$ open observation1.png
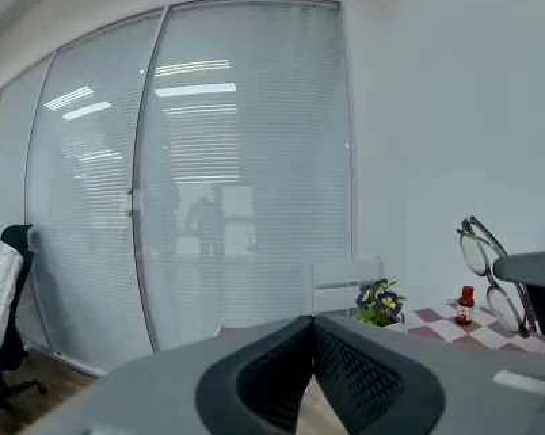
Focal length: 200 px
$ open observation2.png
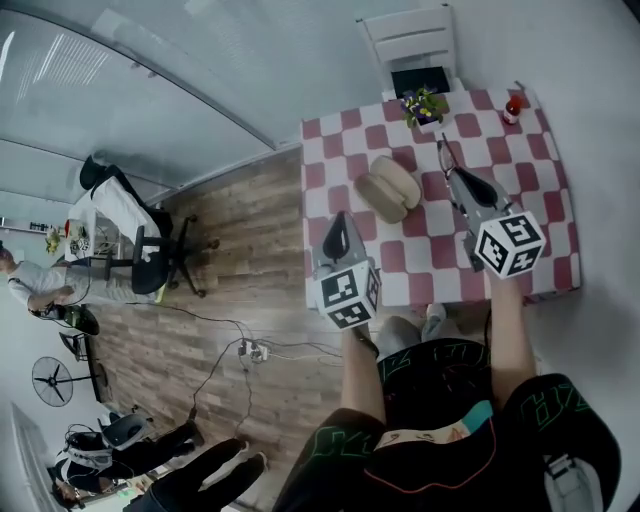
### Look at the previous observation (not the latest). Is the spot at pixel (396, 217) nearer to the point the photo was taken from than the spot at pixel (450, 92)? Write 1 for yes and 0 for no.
0

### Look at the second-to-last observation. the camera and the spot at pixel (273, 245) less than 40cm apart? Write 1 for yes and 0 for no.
0

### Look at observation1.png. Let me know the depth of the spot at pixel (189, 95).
93.4cm

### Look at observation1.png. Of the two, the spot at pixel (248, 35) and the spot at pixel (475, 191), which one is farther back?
the spot at pixel (248, 35)

